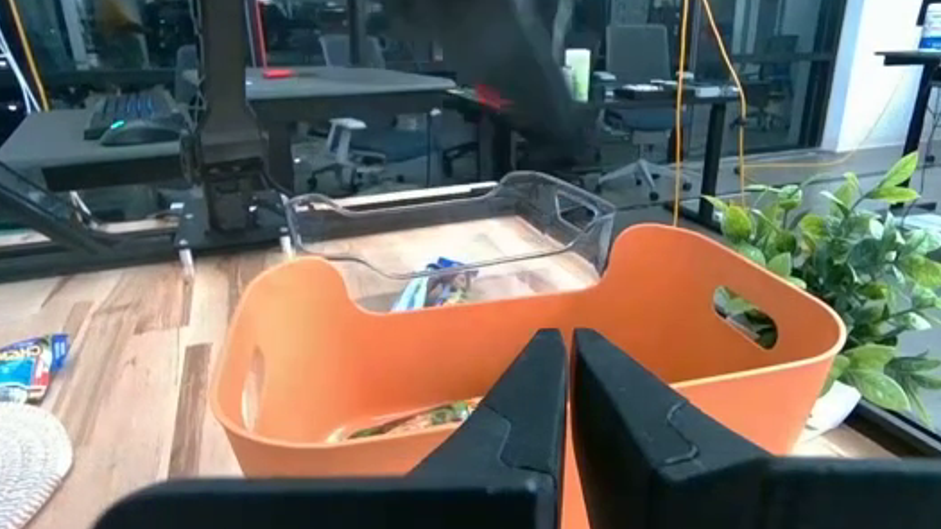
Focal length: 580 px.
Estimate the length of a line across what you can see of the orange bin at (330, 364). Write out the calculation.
Physical span: about 27.4 cm
Edges: (219, 366), (845, 331)
Apparent span = sqrt((845 - 219)^2 + (366 - 331)^2) = 627 px
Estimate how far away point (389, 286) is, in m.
0.589
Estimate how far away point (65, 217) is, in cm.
64.5
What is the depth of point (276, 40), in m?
3.187
